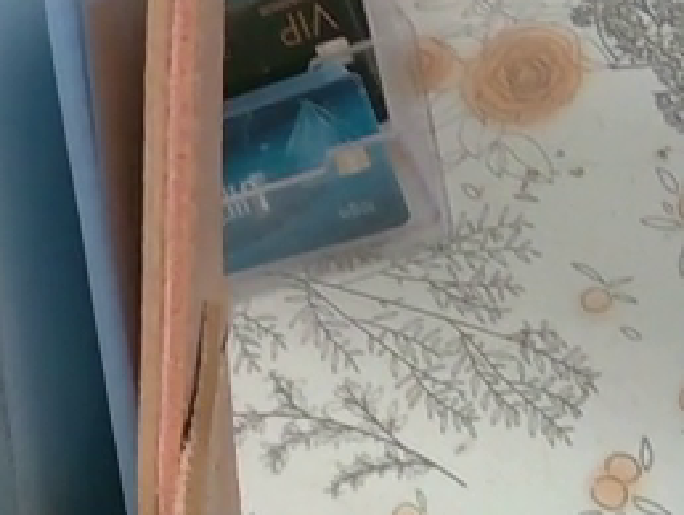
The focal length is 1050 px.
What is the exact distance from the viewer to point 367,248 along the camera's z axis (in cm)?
36.7

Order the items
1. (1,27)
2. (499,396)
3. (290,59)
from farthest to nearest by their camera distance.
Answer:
(290,59) > (499,396) > (1,27)

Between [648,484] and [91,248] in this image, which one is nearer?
[91,248]

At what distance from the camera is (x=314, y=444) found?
13.73 inches

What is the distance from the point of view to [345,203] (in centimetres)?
35.7

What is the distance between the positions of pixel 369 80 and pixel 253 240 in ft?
0.229

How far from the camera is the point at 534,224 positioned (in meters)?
0.354

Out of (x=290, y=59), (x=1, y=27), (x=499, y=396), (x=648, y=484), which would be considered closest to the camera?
(x=1, y=27)

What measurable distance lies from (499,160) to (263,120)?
82mm

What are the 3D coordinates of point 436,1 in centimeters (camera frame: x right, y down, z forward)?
(3.5, -9.8, 40.6)

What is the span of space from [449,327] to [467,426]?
0.033m

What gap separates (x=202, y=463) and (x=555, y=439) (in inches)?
10.10

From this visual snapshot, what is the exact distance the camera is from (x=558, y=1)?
386mm

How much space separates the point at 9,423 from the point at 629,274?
0.280 meters

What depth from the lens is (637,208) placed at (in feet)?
1.128

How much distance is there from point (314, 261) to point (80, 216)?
29.9cm

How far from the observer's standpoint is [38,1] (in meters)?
0.071

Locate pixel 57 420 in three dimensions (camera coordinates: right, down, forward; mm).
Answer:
(-23, 13, 81)

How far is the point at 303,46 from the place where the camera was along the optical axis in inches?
14.09

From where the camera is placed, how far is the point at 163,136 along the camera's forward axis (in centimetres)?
7.6

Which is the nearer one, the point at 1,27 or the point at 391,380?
the point at 1,27

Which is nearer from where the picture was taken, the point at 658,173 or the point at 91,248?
the point at 91,248

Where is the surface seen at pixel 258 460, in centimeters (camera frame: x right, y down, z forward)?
(-2.9, 6.8, 35.3)
